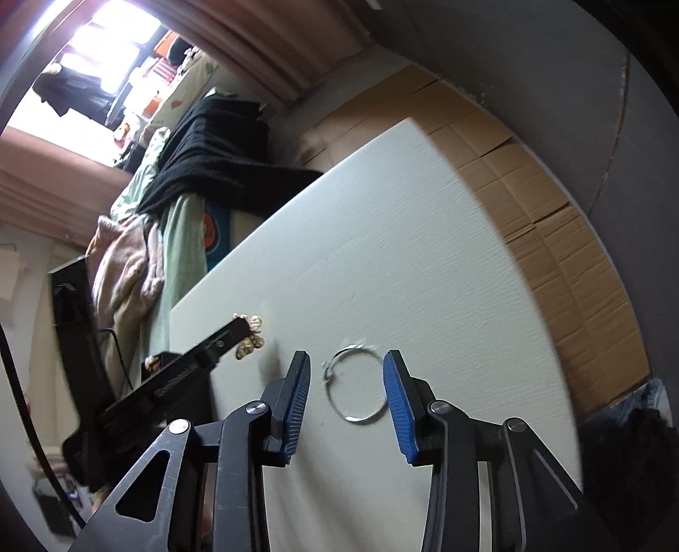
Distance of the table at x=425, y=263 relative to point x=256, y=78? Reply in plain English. Point x=256, y=78 and the table at x=425, y=263 are 147.2 cm apart.
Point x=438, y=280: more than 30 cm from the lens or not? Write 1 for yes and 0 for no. 0
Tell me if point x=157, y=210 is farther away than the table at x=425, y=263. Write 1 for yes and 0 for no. 1
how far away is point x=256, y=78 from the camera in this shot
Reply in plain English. The distance from the camera to point x=256, y=78 is 98.2 cm.
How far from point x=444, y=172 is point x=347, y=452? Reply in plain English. Point x=444, y=172 lies at a distance from point x=347, y=452 of about 20.6 cm.
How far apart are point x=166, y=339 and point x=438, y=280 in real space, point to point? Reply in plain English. Point x=166, y=339 and point x=438, y=280 sit about 44.4 cm from each other.
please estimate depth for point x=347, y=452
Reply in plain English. From where the picture was taken, point x=347, y=452 is about 15.7 cm away.
